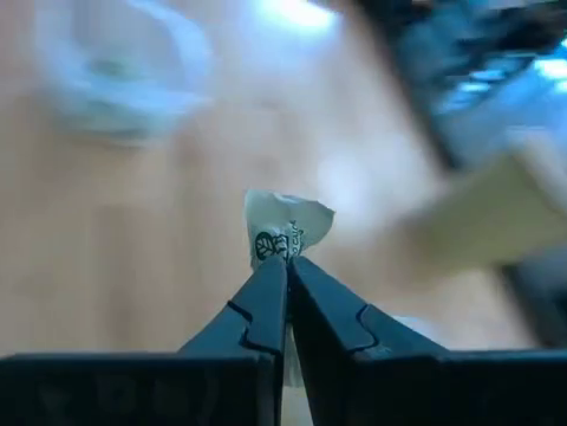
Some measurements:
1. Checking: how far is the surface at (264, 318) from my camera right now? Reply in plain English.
Along the camera's viewing axis, the surface at (264, 318) is 6.9cm out.
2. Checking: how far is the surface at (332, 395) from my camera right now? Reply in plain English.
Along the camera's viewing axis, the surface at (332, 395) is 7.2cm out.
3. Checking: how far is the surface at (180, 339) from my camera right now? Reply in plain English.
Along the camera's viewing axis, the surface at (180, 339) is 19.9cm out.
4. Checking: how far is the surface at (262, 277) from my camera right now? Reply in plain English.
Along the camera's viewing axis, the surface at (262, 277) is 9.0cm out.
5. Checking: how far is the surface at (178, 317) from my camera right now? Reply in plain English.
Along the camera's viewing axis, the surface at (178, 317) is 20.4cm out.
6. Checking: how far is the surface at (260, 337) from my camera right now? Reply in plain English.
Along the camera's viewing axis, the surface at (260, 337) is 6.3cm out.
